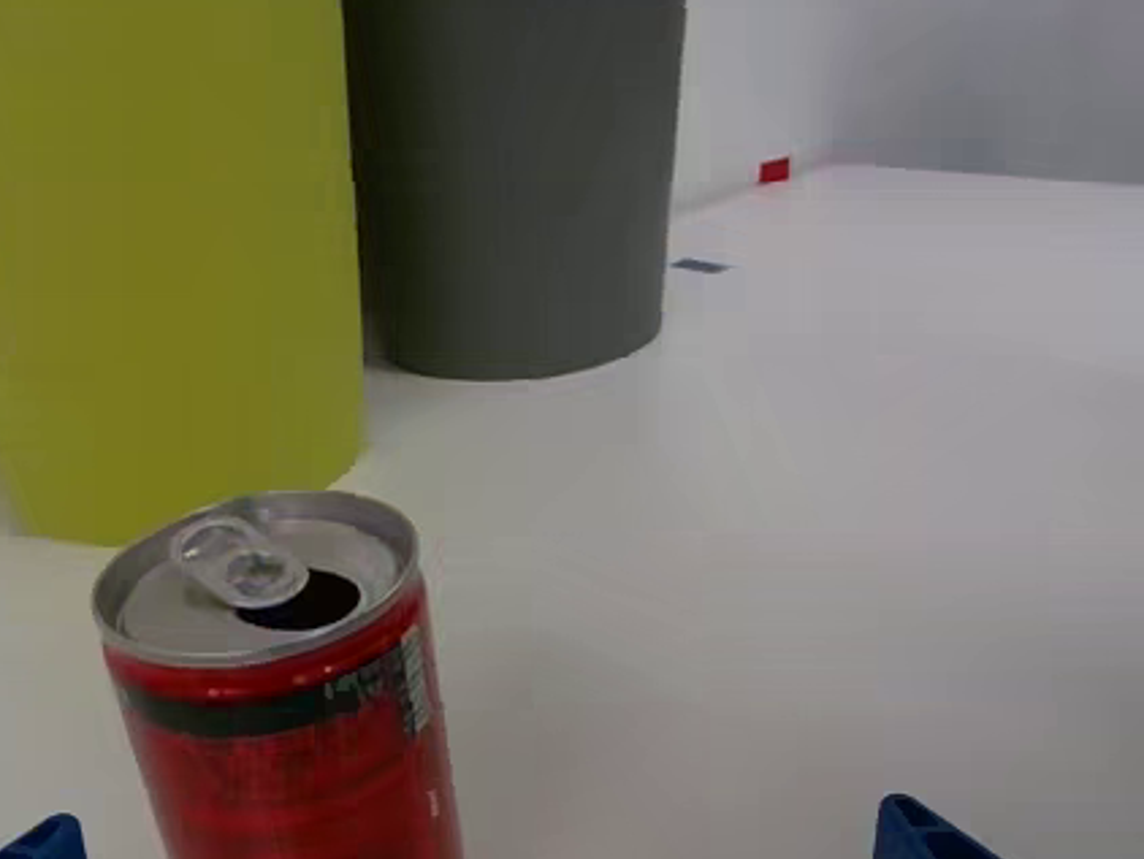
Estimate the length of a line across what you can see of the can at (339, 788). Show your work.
Actual size ≈ 4.9 cm
Endpoints: (161, 830), (448, 763)
Size in pixels = √((448 - 161)² + (830 - 763)²) = 295 px
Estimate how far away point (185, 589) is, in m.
0.172
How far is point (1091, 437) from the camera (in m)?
0.412
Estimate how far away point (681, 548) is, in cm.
36.9
